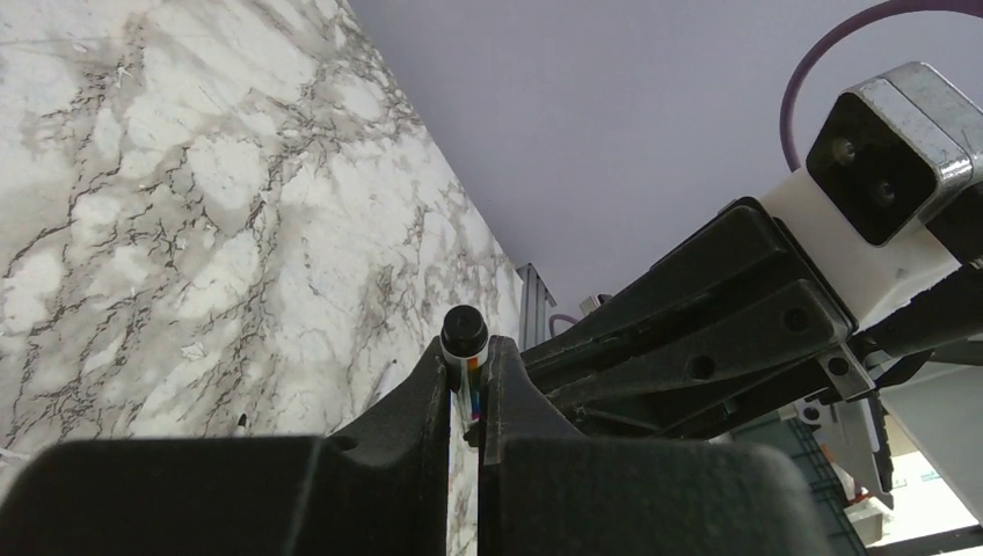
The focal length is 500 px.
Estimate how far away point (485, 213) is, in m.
0.753
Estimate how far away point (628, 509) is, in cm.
3.1
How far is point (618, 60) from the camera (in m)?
0.635
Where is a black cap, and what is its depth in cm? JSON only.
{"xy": [465, 330], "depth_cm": 11.2}
